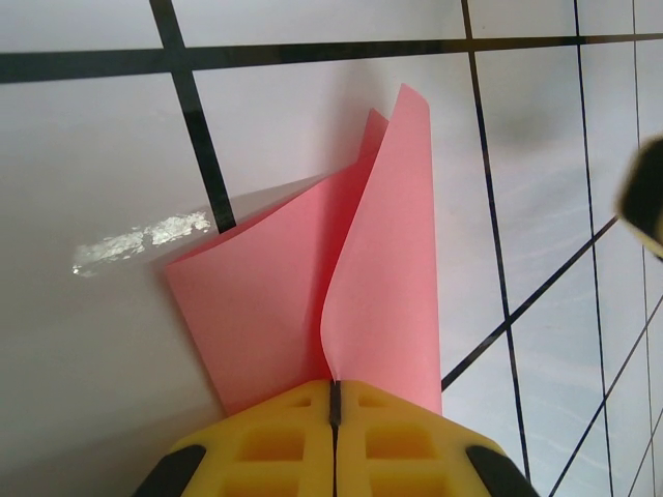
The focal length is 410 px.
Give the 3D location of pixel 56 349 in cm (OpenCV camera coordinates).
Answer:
(-4.1, 1.5, 6.1)

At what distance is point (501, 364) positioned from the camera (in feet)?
0.508

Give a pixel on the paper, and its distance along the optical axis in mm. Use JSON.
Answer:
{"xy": [383, 281], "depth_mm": 105}

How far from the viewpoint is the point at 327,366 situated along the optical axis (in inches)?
3.75

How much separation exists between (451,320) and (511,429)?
67mm

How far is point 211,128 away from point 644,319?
34.6cm

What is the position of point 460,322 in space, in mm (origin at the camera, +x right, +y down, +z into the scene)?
(43, 24, 135)

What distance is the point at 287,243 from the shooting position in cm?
8.8

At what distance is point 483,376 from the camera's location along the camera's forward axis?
146 mm

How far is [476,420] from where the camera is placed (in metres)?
0.144

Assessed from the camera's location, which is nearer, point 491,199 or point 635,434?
point 491,199

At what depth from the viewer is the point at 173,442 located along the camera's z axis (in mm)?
74

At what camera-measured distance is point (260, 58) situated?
8.2 centimetres

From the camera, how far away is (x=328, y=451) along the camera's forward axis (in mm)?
62

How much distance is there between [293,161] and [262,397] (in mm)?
50

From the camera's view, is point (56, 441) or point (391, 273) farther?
point (391, 273)

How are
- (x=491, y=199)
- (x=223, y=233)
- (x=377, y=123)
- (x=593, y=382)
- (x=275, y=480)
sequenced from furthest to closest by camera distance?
(x=593, y=382) → (x=491, y=199) → (x=377, y=123) → (x=223, y=233) → (x=275, y=480)
